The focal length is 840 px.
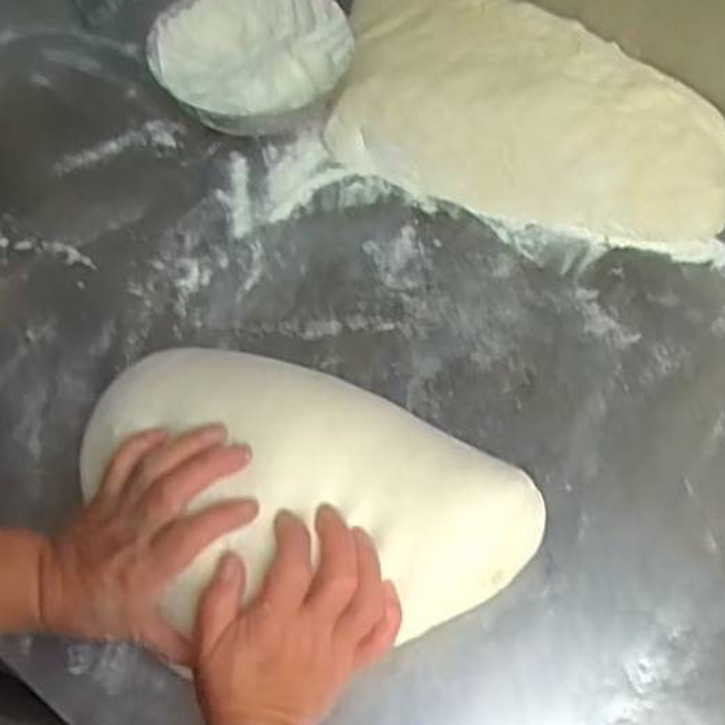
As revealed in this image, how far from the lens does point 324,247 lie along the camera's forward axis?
726 millimetres

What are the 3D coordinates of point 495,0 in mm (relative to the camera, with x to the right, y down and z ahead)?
(126, -345, 792)

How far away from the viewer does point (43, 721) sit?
1.829 ft

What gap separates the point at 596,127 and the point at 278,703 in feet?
1.76

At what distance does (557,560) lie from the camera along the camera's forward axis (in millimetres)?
596

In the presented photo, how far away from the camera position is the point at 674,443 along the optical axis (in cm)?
62.8

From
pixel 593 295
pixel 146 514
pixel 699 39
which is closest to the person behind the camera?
pixel 146 514

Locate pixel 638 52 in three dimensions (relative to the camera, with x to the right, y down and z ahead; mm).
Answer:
(257, -289, 773)

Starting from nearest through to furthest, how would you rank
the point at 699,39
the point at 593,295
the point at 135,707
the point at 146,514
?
the point at 146,514, the point at 135,707, the point at 593,295, the point at 699,39

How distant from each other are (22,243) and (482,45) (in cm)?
45.2

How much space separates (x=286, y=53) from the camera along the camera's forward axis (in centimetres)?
82.2

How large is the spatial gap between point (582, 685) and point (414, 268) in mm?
348

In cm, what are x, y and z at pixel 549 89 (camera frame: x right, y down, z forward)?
(16.4, -24.0, 73.1)

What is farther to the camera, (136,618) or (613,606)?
(613,606)

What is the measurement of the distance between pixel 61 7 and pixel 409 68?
397 millimetres

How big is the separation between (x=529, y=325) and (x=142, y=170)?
1.268 ft

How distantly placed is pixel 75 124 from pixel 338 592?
0.57 m

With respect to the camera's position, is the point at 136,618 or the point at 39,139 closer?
the point at 136,618

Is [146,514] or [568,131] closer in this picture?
[146,514]

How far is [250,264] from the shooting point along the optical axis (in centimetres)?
73.7

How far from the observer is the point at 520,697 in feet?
1.84

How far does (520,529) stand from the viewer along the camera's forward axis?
53.5 cm

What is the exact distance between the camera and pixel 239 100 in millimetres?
743
